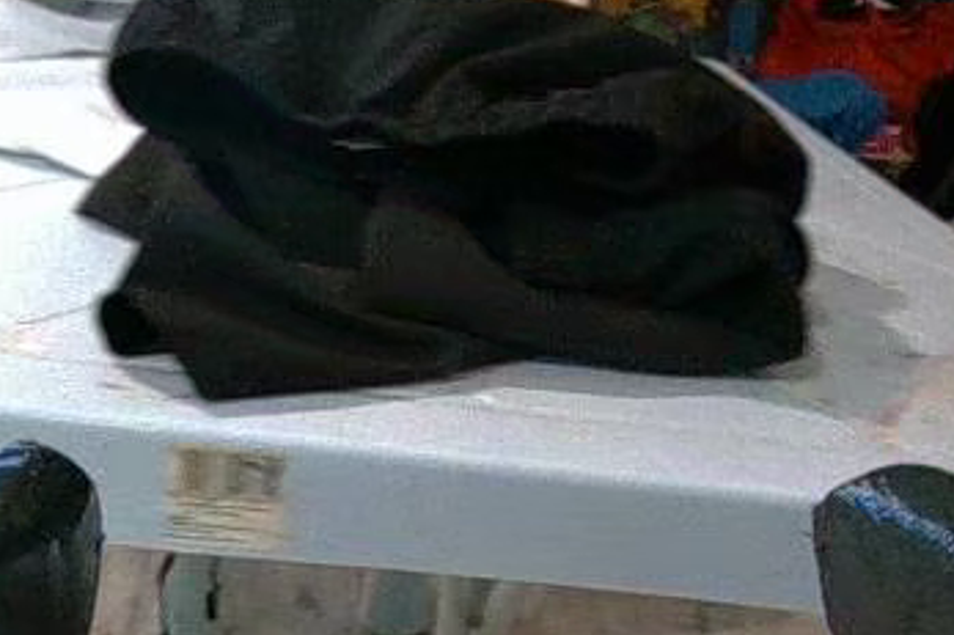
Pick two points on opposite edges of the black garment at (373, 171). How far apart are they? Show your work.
Real span ≈ 28.1 cm
Endpoints: (108, 171), (806, 171)
Span in the image = 806 - 108 = 698 px
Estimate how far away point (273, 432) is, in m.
0.308
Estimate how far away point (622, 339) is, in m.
0.368
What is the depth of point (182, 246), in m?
0.347
